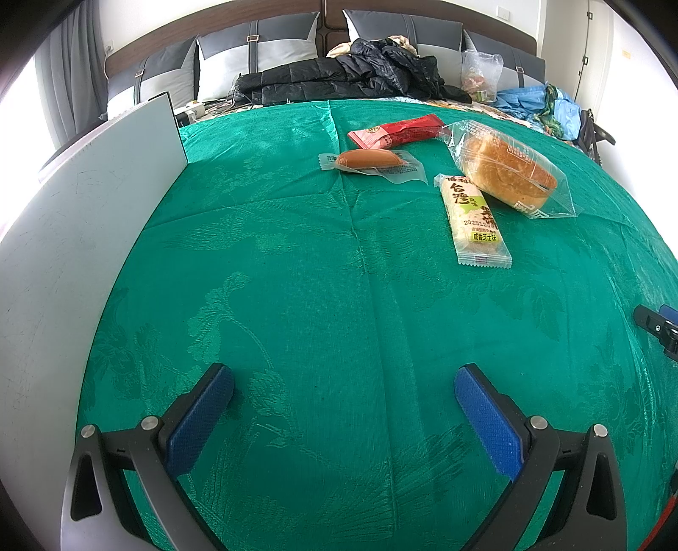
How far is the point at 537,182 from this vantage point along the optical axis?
0.14 m

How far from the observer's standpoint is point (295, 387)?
109 mm

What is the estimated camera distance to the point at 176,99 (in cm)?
76.5

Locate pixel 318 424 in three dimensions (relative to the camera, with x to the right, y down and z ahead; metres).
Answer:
(-0.010, 0.057, 0.099)

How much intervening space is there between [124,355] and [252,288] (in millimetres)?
95

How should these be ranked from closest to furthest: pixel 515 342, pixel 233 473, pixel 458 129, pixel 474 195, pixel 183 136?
1. pixel 233 473
2. pixel 515 342
3. pixel 474 195
4. pixel 458 129
5. pixel 183 136

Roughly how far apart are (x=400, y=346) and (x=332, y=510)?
0.268 ft

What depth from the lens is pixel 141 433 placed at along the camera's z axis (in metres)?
0.05

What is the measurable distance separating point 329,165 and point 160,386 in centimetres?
22.0

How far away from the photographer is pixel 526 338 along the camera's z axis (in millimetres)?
119

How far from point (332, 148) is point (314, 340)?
21.3 cm

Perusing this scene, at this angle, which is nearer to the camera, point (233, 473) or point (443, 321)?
point (233, 473)

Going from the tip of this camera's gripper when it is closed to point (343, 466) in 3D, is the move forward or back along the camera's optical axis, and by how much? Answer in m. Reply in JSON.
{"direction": "back", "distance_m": 0.042}

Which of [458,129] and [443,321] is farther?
[458,129]

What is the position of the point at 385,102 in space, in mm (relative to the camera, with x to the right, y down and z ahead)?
(79, -345, 383)

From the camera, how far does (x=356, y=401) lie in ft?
0.35

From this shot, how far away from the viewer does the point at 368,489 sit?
0.08 metres

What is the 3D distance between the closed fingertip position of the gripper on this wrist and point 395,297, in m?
0.04

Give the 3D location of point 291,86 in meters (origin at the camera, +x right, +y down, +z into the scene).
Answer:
(-0.164, -0.660, 0.641)

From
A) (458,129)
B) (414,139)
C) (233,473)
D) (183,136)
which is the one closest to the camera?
(233,473)

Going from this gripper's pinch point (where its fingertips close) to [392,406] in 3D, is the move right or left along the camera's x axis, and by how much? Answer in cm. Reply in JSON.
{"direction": "right", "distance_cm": 2.2}

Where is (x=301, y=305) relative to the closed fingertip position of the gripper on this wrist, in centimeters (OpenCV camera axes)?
(-2.1, -2.7, 0.4)

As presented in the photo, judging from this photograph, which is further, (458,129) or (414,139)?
(414,139)

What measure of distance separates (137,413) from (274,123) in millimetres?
377

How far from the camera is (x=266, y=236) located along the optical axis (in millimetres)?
166

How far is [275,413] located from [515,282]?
158 mm

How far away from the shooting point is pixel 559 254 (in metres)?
0.16
